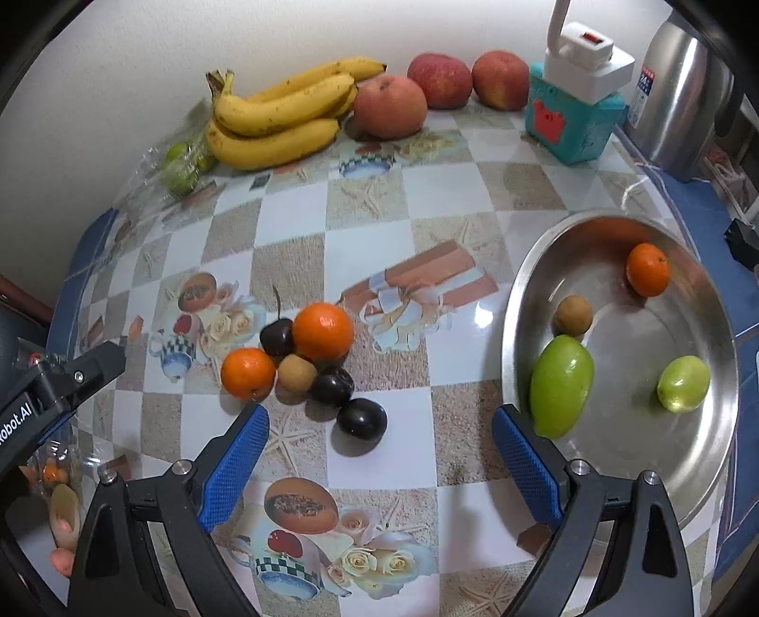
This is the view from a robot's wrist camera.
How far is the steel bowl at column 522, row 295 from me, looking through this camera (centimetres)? ~14.6 centimetres.
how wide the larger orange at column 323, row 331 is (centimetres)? ~3.7 centimetres.
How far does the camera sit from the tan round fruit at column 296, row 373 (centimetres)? ~16.8 centimetres.
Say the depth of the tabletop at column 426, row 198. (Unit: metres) ~0.214 metres.
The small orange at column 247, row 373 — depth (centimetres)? ~16.3 centimetres.
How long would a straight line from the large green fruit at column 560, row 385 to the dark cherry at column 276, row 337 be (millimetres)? ~170 millimetres.
